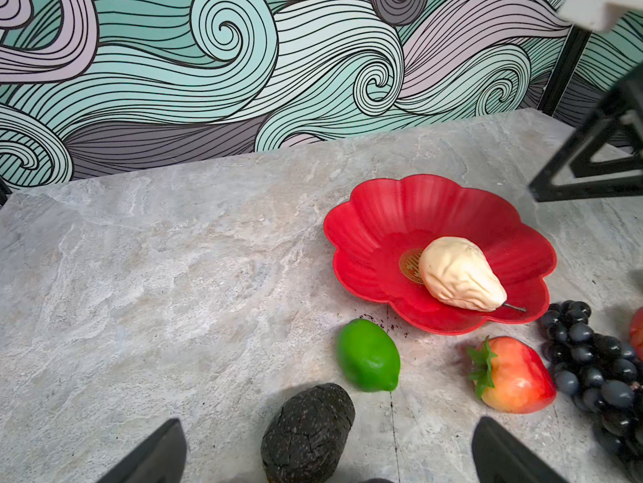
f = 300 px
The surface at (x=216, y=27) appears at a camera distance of 20.3 inches.
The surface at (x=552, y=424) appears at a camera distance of 9.6 inches.
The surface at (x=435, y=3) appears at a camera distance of 23.2 inches.
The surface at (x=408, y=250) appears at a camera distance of 15.6 inches.
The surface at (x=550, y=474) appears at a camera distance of 2.6 inches.
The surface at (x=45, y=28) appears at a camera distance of 18.0 inches.
